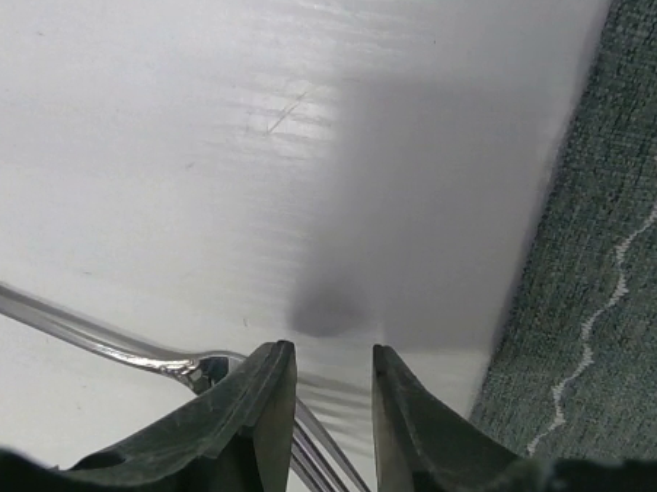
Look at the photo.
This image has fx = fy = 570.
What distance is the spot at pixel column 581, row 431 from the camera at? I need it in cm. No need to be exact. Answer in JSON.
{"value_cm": 15}
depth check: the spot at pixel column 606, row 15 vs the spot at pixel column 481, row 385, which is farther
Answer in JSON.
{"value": "spot at pixel column 481, row 385"}
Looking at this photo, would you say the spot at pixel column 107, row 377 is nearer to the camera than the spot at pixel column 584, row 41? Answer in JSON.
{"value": false}
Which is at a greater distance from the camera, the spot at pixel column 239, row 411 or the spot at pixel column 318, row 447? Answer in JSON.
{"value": "spot at pixel column 318, row 447"}
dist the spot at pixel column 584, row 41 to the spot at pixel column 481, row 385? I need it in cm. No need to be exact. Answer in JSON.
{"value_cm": 9}
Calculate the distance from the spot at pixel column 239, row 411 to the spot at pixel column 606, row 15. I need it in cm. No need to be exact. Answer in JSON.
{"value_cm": 9}
